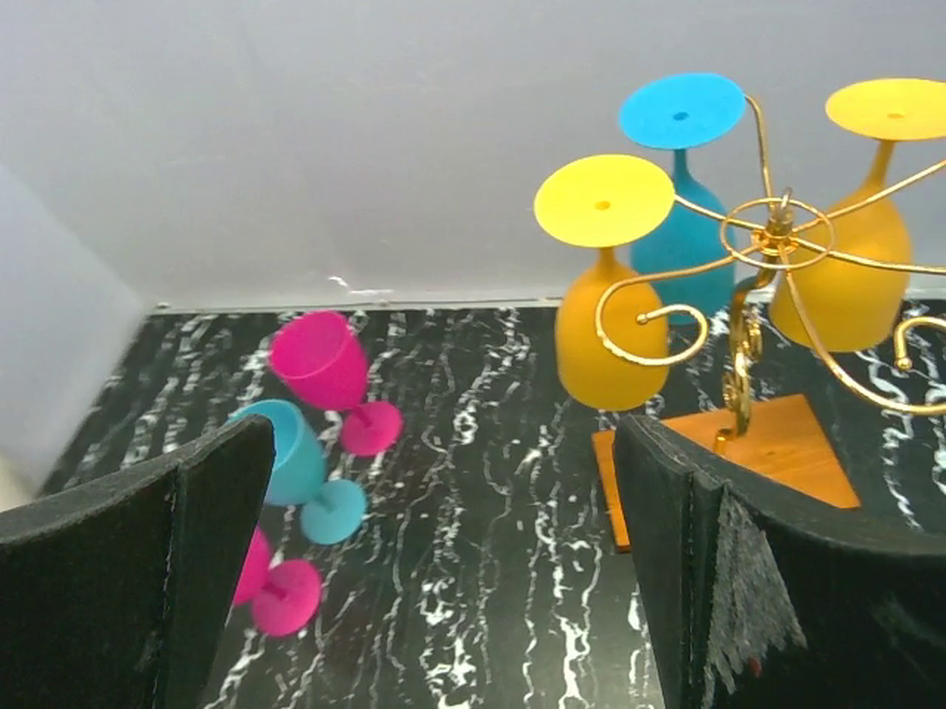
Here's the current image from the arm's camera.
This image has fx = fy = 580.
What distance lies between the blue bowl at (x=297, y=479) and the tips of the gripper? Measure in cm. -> 40.1 centimetres.
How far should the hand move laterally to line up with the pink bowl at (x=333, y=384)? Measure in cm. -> 12.3 centimetres left.
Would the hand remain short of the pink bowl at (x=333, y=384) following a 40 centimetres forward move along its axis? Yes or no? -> No.
